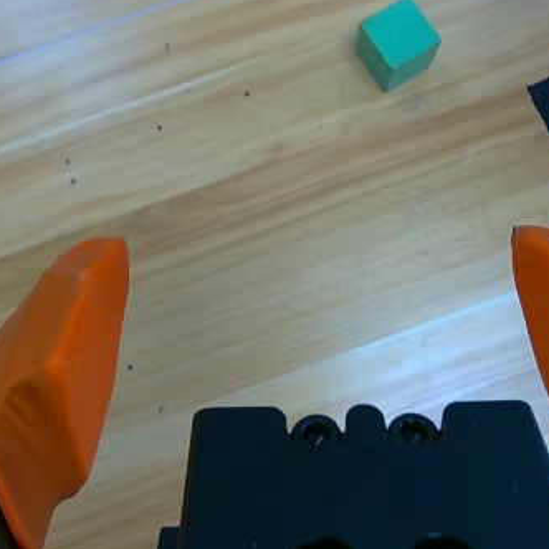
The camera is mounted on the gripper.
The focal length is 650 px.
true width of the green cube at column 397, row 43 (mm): 53
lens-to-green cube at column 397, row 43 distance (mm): 427
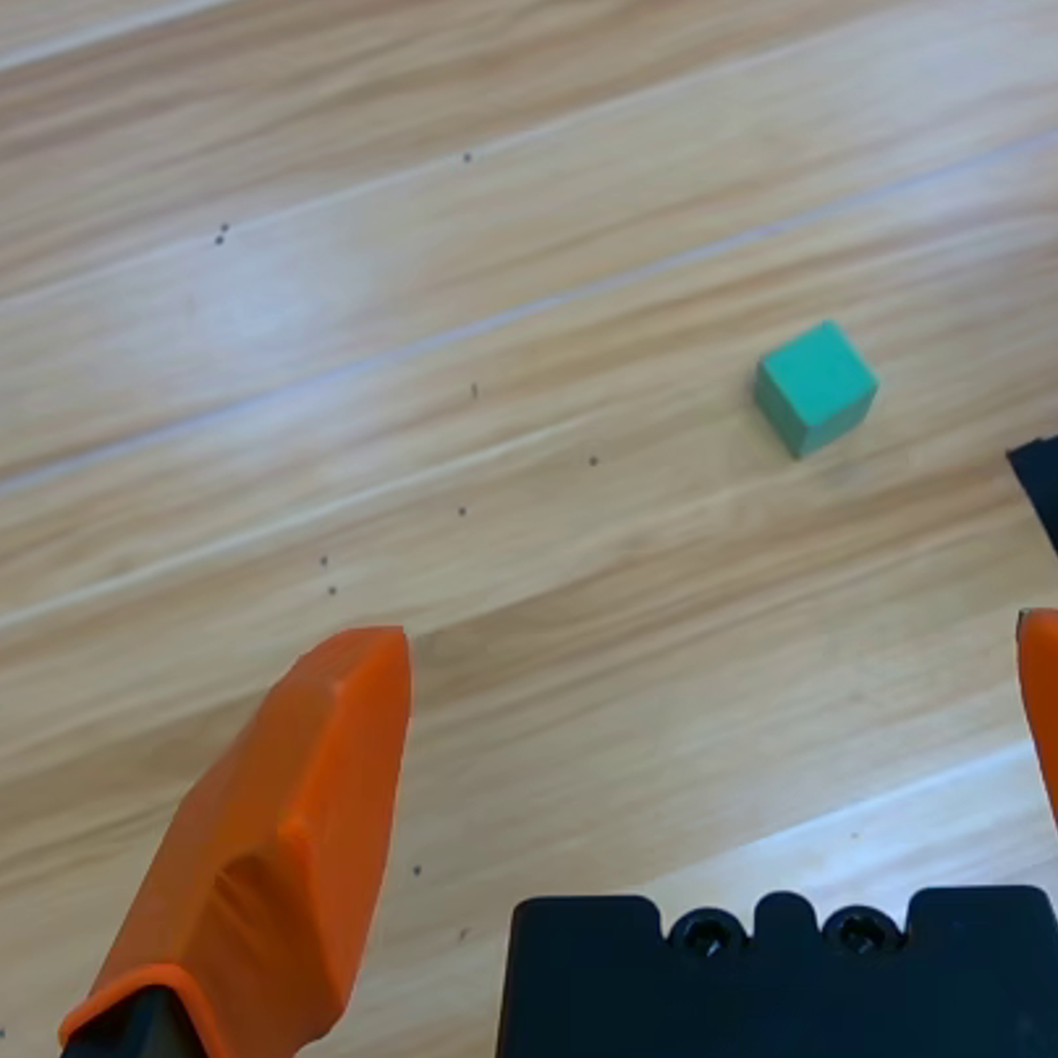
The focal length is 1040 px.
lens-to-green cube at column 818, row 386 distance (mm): 462
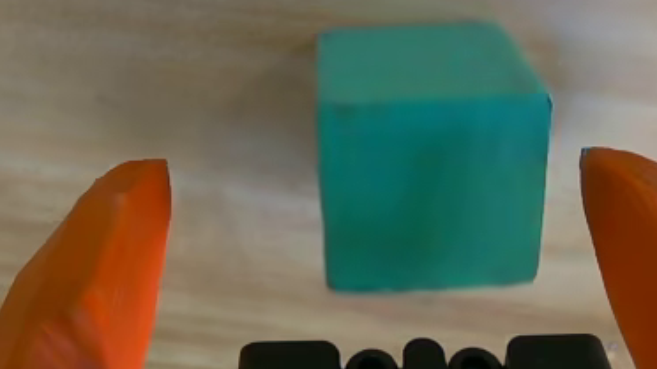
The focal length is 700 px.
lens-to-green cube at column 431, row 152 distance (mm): 119
